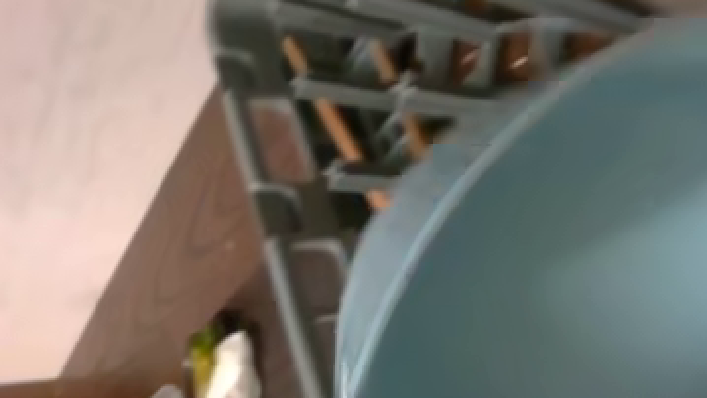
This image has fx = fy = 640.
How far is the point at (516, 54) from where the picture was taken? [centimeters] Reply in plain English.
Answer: That's 30.9 cm.
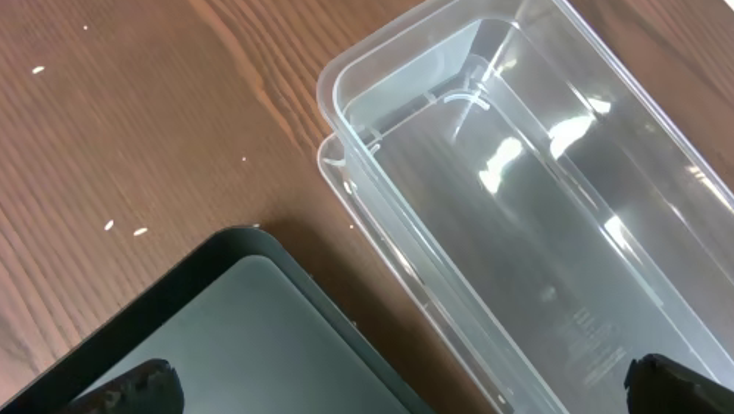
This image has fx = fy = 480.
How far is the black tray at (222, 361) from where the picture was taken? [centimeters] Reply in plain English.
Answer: That's 27.7 cm.
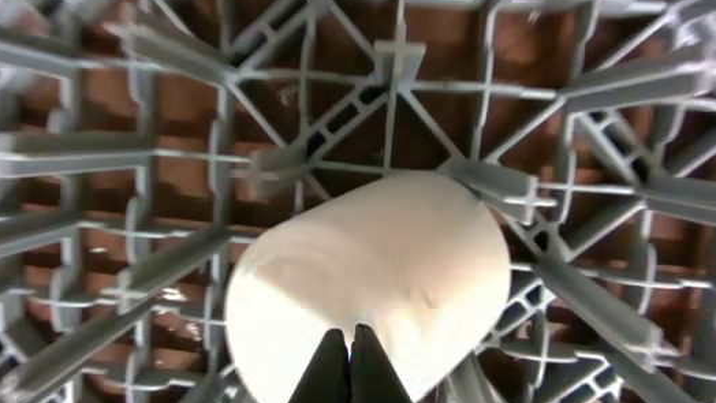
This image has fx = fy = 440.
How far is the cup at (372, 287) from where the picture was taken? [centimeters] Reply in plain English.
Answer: That's 11.0 cm.
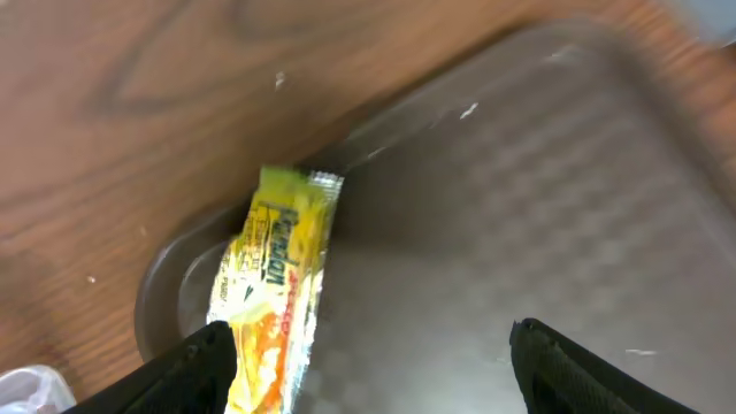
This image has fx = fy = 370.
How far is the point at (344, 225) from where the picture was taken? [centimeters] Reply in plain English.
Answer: That's 19.7 cm.
